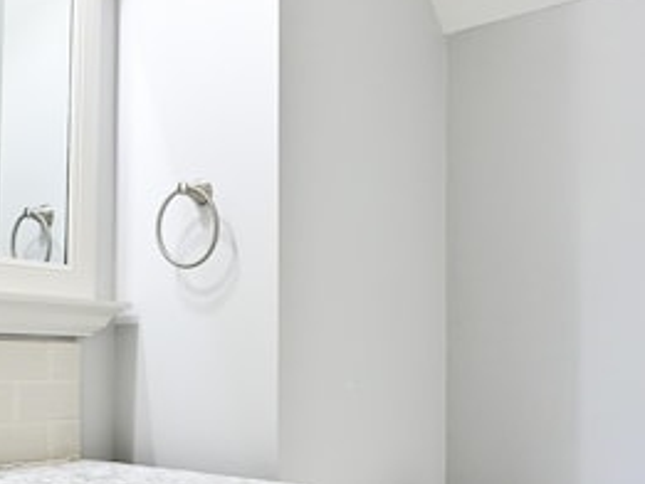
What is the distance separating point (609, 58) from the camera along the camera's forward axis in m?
1.95

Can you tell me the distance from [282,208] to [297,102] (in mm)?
225

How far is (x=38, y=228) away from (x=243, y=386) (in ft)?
1.76

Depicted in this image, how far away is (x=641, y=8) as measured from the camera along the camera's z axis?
1.92 metres

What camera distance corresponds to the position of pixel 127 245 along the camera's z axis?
1.67 meters

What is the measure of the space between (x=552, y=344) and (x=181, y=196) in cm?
97

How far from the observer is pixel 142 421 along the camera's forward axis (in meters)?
1.59

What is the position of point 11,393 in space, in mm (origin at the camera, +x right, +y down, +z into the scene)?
(-608, 297, 1443)

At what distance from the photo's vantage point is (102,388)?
1636mm

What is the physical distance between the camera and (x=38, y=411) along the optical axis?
1.49 metres

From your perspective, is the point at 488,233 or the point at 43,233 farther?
the point at 488,233

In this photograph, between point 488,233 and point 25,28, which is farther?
point 488,233

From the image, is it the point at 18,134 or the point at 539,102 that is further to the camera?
the point at 539,102

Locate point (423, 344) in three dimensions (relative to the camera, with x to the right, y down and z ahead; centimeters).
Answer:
(25, 27, 197)

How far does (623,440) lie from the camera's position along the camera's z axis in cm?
180

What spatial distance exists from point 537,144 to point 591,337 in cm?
50

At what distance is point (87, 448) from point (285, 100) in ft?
2.74

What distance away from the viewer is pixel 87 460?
1575 mm

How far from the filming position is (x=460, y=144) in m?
2.13

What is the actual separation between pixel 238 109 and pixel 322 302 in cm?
42

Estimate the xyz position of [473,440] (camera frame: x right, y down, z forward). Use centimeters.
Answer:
(39, 52, 200)
